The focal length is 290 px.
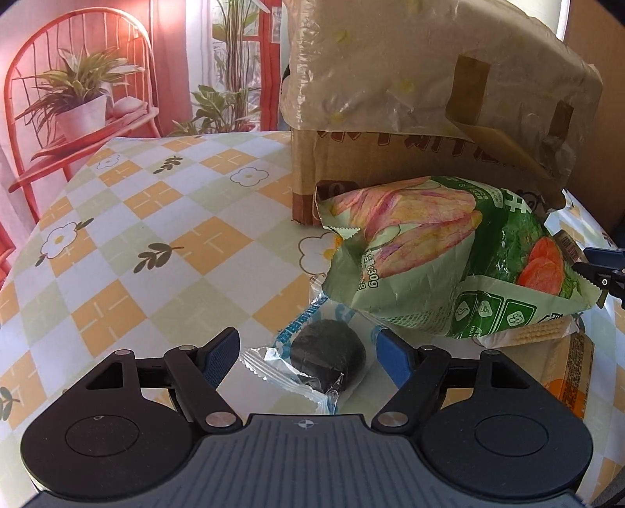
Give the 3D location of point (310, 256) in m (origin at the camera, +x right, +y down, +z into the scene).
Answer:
(0.003, -0.006, 0.240)

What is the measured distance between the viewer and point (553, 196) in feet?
0.602

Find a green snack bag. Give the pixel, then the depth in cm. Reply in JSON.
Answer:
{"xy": [437, 254], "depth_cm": 11.0}

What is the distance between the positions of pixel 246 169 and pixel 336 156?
0.159m

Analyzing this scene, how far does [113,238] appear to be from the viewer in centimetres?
24.3

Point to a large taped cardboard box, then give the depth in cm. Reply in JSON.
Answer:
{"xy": [390, 97], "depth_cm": 16.8}

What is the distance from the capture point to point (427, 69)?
0.151 metres

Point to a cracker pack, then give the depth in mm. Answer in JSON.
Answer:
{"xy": [538, 335], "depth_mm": 159}

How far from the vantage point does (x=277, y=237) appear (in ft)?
0.831

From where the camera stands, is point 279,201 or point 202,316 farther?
point 279,201

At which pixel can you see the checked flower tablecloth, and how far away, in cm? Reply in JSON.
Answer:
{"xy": [136, 234], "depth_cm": 24.9}

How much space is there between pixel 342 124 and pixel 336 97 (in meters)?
0.021

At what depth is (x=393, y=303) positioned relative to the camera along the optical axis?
0.341ft

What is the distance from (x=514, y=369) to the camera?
0.240ft

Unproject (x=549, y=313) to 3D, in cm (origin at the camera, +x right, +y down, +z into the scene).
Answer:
(13.4, 2.7, 11.9)

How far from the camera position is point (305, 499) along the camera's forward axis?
3.8cm

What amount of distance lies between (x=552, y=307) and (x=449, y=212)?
0.085 meters

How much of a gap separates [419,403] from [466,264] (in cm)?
8.1

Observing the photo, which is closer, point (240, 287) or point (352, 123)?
point (352, 123)

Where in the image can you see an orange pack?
[574, 371]

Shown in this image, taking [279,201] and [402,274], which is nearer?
[402,274]

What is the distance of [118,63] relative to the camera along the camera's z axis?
0.470m
